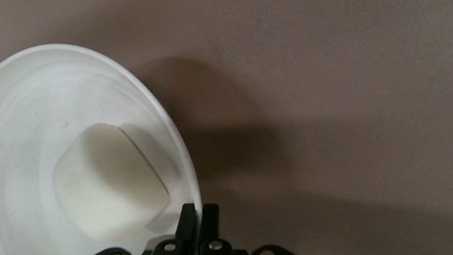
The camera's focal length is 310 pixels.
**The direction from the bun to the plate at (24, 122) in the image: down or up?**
up

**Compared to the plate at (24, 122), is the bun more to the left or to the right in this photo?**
right

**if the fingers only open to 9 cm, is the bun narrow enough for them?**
yep

